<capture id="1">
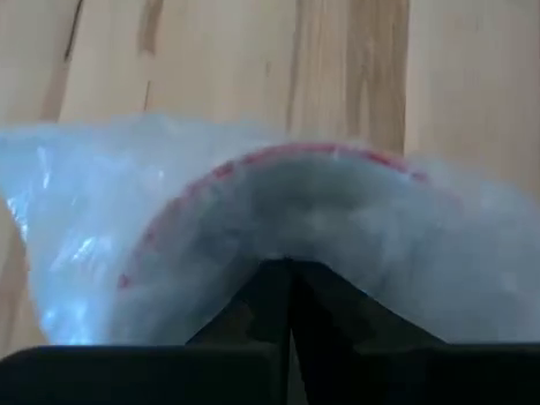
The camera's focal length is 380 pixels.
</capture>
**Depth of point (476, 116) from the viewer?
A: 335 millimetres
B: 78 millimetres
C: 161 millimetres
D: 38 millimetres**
C

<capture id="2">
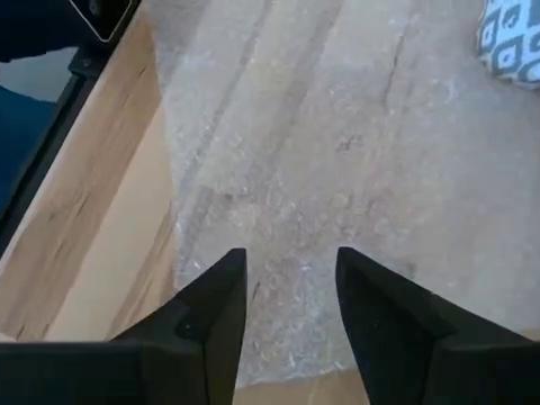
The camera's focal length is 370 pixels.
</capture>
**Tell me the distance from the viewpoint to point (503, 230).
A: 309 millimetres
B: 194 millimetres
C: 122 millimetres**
B

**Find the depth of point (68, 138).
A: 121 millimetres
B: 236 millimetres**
B

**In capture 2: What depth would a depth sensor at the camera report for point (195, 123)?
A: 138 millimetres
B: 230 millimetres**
B

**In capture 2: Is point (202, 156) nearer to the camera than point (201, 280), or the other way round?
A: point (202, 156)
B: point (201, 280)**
B

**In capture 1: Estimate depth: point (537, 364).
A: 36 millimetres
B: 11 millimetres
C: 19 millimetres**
A

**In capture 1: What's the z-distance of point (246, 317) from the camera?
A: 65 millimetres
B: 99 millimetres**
A

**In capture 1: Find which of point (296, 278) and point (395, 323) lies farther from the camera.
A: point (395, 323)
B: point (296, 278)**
B

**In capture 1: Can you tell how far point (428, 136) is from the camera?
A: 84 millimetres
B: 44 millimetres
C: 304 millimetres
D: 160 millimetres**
D

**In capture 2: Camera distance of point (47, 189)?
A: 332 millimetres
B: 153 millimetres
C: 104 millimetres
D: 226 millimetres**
D

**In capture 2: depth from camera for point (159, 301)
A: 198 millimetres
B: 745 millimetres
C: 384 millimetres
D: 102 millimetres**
A

